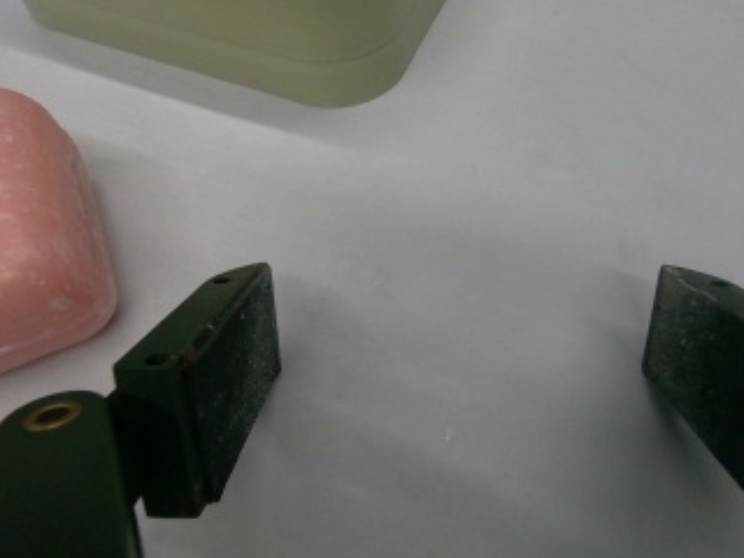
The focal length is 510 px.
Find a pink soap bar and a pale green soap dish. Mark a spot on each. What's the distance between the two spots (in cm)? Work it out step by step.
Pink soap bar: at (22, 289), depth ≈ 8.3 cm
Pale green soap dish: at (317, 52), depth ≈ 12.1 cm
Difference across the image ≈ 7.0 cm
Depth difference = 12.1 - 8.3 = 3.8 cm
Straight-line distance = sqrt(difference across the image^2 + depth difference^2) = sqrt(7.0^2 + 3.8^2) = 8.0 cm
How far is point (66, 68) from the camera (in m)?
0.142
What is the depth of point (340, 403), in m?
0.099
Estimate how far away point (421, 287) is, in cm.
11.1
